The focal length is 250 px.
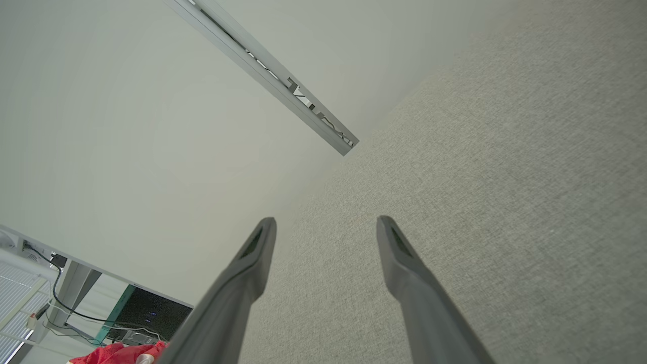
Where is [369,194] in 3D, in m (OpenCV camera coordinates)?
(0.054, -0.008, 0.294)

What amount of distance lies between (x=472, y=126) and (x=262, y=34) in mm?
553

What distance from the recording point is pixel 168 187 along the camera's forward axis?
77.7cm

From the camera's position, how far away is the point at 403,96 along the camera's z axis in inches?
26.02

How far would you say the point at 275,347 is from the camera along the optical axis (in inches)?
10.41

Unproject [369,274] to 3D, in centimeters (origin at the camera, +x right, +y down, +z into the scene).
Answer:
(4.1, 6.6, 22.2)

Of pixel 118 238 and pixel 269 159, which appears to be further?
pixel 118 238

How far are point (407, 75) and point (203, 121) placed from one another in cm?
55.3

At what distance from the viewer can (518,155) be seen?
0.181m

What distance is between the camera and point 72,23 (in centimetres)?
52.7

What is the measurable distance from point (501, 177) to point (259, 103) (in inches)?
24.23

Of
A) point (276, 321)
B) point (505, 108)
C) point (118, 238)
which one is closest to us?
point (505, 108)

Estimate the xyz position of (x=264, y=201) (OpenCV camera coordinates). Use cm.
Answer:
(-19.5, 0.1, 82.1)

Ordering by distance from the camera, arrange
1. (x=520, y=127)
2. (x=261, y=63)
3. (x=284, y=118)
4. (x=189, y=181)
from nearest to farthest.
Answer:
(x=520, y=127) < (x=261, y=63) < (x=284, y=118) < (x=189, y=181)

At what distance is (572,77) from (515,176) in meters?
0.097

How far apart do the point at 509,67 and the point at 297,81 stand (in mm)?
501

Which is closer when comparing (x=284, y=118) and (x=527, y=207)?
(x=527, y=207)

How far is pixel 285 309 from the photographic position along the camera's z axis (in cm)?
28.7

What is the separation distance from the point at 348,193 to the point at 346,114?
1.402 ft

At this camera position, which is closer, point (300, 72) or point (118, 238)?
point (300, 72)

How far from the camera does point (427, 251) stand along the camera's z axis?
19.2cm

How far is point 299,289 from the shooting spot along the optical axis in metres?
0.287

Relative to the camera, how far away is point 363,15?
0.560 meters
